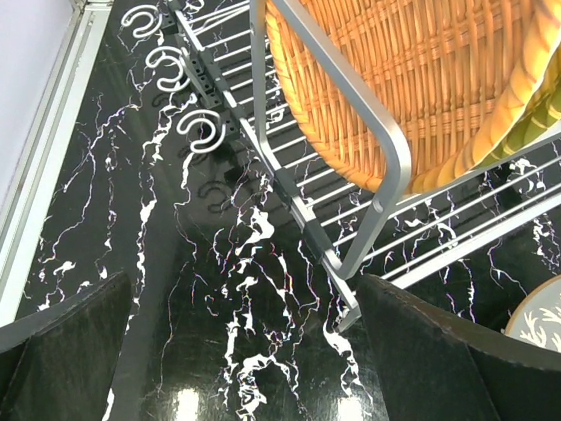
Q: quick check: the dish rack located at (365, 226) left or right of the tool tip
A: Right
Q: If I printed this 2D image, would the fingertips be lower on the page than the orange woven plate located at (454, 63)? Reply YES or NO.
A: YES
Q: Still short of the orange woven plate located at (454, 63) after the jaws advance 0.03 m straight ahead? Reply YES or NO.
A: YES
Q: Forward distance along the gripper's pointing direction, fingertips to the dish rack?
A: Approximately 0.066 m
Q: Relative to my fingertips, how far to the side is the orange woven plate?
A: Right: 0.078 m
